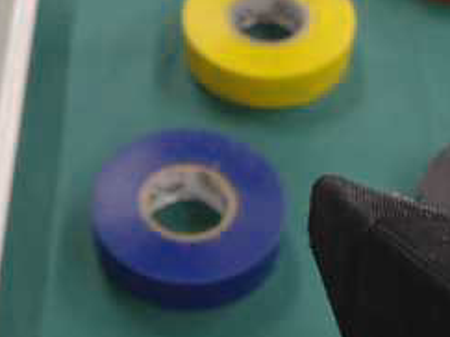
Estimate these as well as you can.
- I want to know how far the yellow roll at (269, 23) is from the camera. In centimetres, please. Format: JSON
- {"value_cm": 53.3}
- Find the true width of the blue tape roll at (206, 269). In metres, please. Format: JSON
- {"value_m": 0.071}
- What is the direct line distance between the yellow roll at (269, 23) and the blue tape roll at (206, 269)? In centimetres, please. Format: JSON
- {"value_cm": 14.9}
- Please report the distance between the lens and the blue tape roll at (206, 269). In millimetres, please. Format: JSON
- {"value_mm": 431}
